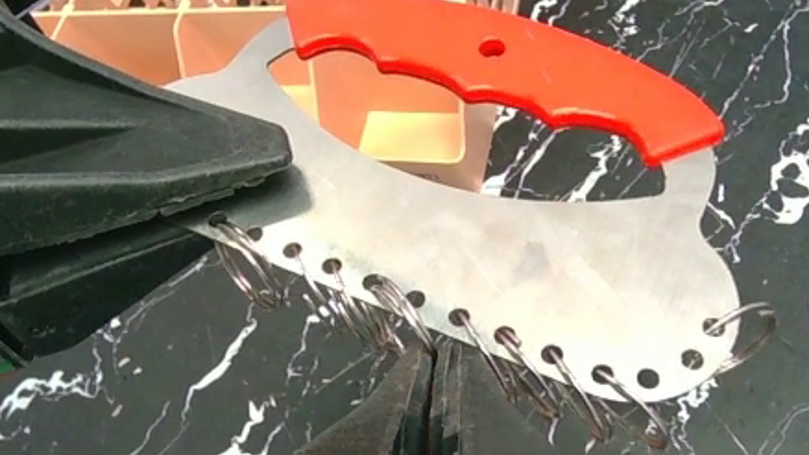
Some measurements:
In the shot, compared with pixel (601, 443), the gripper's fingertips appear higher.
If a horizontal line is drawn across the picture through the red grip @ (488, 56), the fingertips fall below it.
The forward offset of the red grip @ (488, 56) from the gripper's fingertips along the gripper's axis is 8 cm.
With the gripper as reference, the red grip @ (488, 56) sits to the right.
